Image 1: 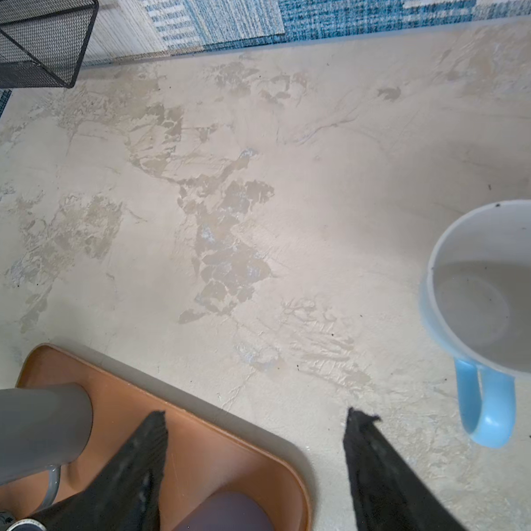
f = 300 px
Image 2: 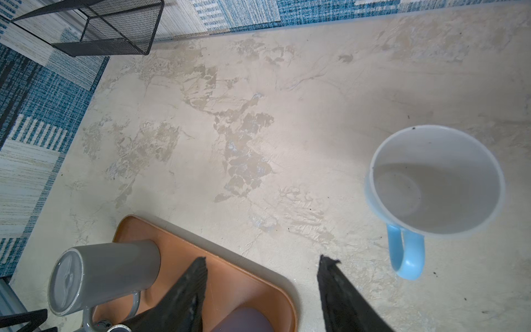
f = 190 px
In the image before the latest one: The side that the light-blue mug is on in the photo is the right.
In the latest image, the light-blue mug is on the right.
